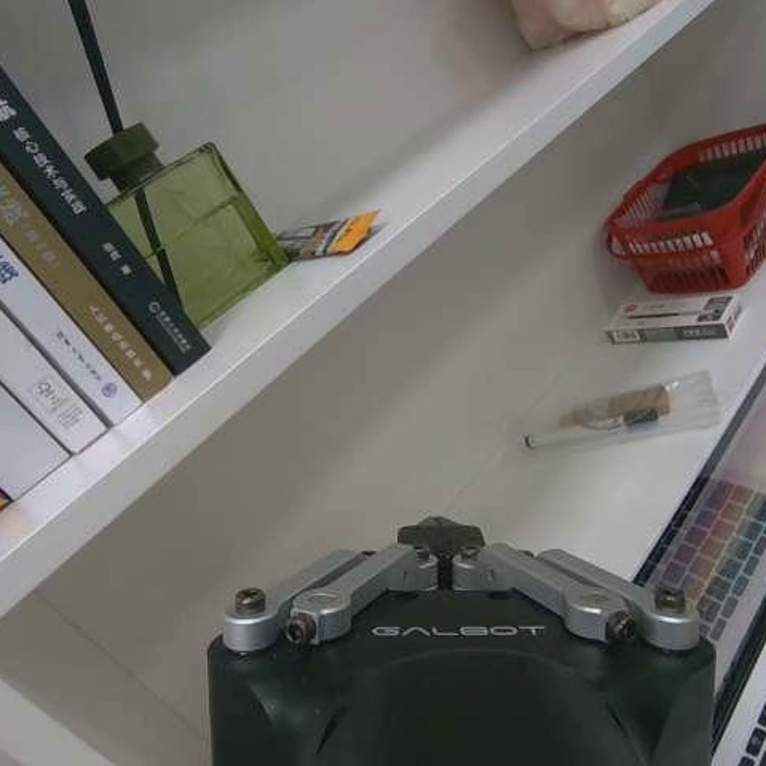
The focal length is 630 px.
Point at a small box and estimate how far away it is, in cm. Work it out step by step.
Position in the image: (707, 318)
Edges: (608, 325), (740, 315)
Apparent size = √((740 - 608)² + (325 - 315)²) = 132 px
True size ≈ 15.1 cm
Depth = focal length · true size / apparent size = 630 · 15.1 / 132 = 72.1 cm
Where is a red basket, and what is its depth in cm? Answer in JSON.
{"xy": [710, 251], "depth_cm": 73.3}
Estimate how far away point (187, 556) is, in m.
0.527
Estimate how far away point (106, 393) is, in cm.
30.6
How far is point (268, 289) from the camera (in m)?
0.385
